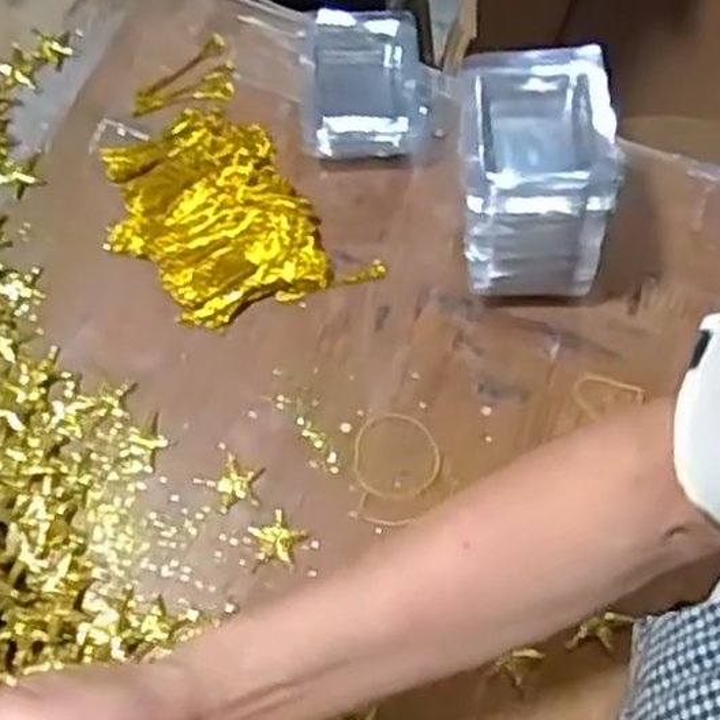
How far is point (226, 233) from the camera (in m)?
0.644
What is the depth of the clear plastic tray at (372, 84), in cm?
67.7
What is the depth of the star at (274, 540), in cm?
58.6
